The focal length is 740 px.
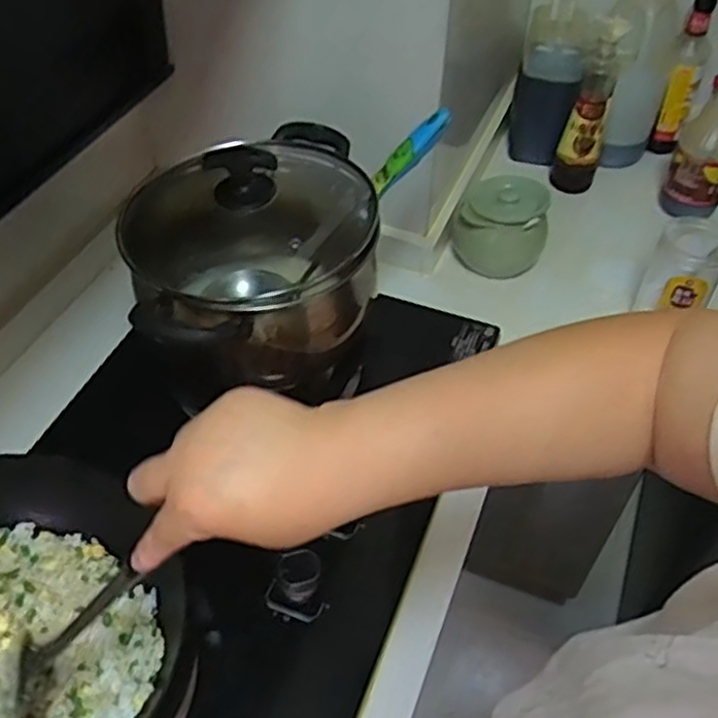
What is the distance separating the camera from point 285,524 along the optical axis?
35.9 cm

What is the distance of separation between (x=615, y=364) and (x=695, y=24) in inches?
34.16

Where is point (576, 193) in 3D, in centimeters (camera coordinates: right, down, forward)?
(33.9, -25.8, 116.2)

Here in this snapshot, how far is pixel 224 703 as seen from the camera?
0.655 m

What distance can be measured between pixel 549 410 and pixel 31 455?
0.453 metres

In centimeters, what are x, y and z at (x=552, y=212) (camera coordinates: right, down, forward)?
(30.6, -23.0, 117.5)

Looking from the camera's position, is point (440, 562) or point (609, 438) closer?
point (609, 438)

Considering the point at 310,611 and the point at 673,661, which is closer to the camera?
the point at 673,661

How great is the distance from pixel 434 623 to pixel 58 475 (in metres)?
0.349

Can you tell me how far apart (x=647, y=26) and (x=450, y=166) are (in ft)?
1.224

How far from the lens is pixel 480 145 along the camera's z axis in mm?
1250

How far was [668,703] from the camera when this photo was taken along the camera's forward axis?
0.886 ft

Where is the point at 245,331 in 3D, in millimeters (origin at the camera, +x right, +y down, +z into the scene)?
(-102, -25, 674)

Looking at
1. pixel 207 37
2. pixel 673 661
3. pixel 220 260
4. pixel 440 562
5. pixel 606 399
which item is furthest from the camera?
pixel 207 37

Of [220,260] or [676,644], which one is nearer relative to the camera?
[676,644]

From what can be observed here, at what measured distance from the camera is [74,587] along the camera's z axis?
2.015 ft

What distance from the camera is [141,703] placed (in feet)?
1.792

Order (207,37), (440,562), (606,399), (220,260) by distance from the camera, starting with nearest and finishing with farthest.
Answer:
1. (606,399)
2. (440,562)
3. (220,260)
4. (207,37)

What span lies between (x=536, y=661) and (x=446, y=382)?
127.2cm

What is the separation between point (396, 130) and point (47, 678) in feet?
2.659

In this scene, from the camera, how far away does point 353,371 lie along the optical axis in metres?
0.868

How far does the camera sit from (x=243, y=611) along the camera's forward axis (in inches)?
26.96

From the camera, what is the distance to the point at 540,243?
0.955 m
